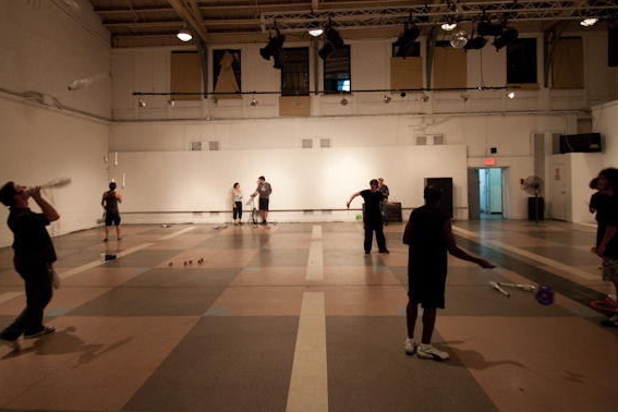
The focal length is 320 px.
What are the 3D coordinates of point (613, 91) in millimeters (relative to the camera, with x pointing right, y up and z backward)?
(12546, 4764, -12468)

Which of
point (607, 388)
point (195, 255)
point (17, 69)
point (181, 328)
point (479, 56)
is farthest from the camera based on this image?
point (479, 56)

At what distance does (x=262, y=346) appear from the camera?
3327 mm

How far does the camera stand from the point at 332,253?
7501 millimetres

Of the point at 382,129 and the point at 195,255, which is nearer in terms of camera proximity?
the point at 195,255

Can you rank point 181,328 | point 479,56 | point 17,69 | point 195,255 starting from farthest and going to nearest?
point 479,56 → point 17,69 → point 195,255 → point 181,328

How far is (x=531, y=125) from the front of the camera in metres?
12.8

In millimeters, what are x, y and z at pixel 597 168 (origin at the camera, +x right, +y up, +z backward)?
(10924, 1446, -11616)

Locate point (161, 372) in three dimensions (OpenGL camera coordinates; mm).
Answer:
(-1302, -1463, -2922)

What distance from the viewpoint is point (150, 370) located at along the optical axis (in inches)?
117

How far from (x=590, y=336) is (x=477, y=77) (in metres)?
12.2

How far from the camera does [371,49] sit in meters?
13.0

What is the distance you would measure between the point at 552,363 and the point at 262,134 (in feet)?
40.0

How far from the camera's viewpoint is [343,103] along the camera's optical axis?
12.5 metres

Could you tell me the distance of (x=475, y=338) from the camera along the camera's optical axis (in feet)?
11.1

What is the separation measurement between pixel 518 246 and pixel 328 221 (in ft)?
23.0

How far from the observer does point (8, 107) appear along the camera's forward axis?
28.5ft

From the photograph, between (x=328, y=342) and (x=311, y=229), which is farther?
(x=311, y=229)

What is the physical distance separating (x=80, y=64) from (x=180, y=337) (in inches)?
491

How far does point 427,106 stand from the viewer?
1300cm

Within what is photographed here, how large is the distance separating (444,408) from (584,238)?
9.24 m

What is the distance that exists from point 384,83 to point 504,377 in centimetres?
1240

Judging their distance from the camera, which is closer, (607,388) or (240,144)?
(607,388)
